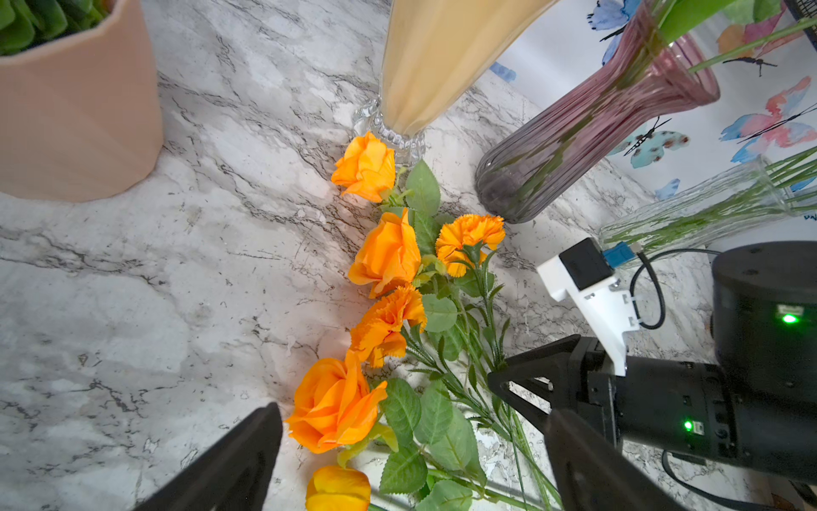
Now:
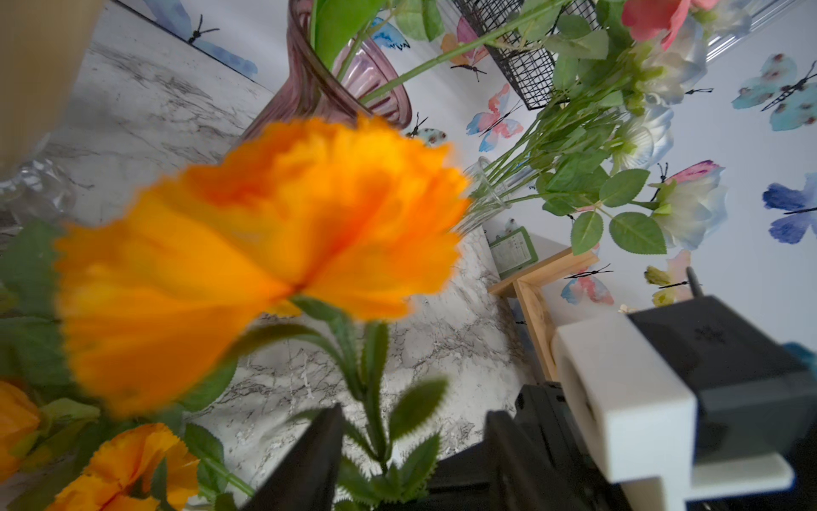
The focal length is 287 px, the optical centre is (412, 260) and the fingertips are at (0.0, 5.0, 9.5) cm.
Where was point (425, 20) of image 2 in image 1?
[757, 3]
